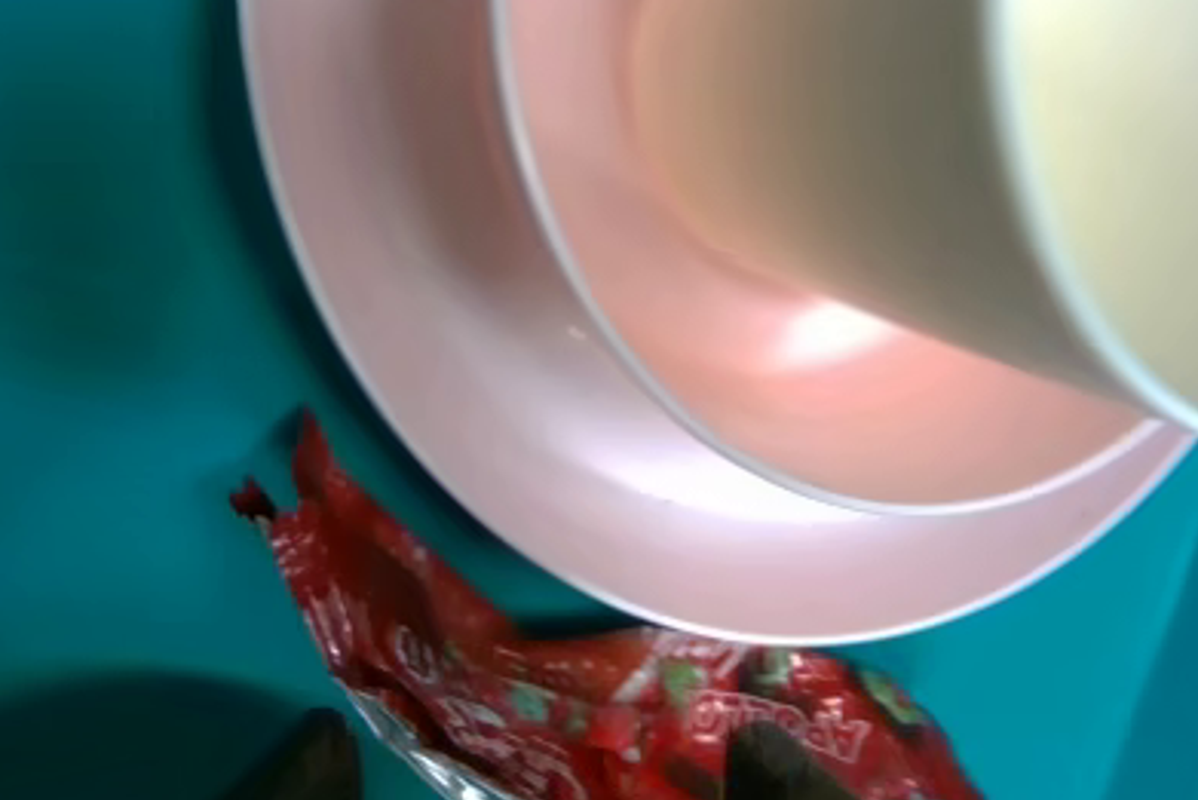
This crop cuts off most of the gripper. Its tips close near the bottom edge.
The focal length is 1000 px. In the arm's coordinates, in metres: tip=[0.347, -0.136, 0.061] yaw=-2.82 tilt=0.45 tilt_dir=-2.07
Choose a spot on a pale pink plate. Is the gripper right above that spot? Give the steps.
Pale pink plate: at (730, 559)
Going straight down, the gripper lands at: (439, 623)
Gap right in the picture: about 0.050 m
Gap up in the picture: about 0.000 m
Picture right, in the arm's axes = (cos(yaw), sin(yaw)) = (cos(-2.82), sin(-2.82)) = (-0.949, -0.316)
Picture up, in the arm's axes = (-sin(yaw), cos(yaw)) = (0.316, -0.949)
Move = gap right * picture right + gap up * picture up = 0.050 * (-0.949, -0.316) + 0.000 * (0.316, -0.949) = (-0.047, -0.016) m
Target = tip + move = (0.347, -0.136) + (-0.047, -0.016) = (0.300, -0.152) m
Distance to move = sqrt((-0.047)^2 + (-0.016)^2) = 0.050 m
Lined up (within 0.02 m)? 0.050 >= 0.02, so no
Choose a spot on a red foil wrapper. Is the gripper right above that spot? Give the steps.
Red foil wrapper: at (559, 731)
Going straight down, the gripper lands at: (439, 623)
Gap right in the picture: about 0.016 m
Gap up in the picture: about -0.017 m
Picture right, in the arm's axes = (cos(yaw), sin(yaw)) = (cos(-2.82), sin(-2.82)) = (-0.949, -0.316)
Picture up, in the arm's axes = (-sin(yaw), cos(yaw)) = (0.316, -0.949)
Move = gap right * picture right + gap up * picture up = 0.016 * (-0.949, -0.316) + (-0.017) * (0.316, -0.949) = (-0.021, 0.011) m
Target = tip + move = (0.347, -0.136) + (-0.021, 0.011) = (0.326, -0.125) m
Distance to move = sqrt((-0.021)^2 + 0.011^2) = 0.024 m
Lined up (within 0.02 m)? 0.024 >= 0.02, so no
